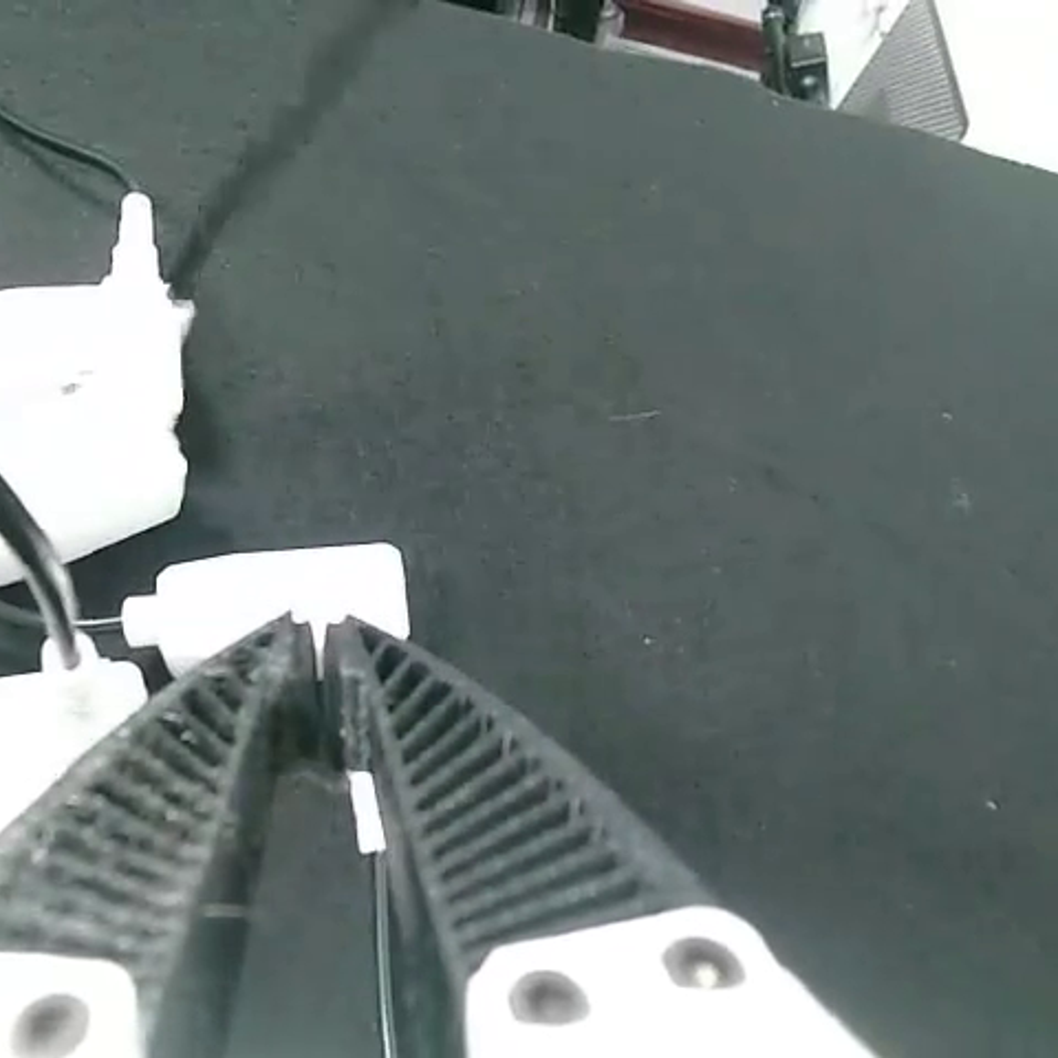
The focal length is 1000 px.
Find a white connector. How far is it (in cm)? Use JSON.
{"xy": [206, 605], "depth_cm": 19.5}
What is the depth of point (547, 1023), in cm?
7.5
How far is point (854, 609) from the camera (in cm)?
24.3
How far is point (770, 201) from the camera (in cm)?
32.0
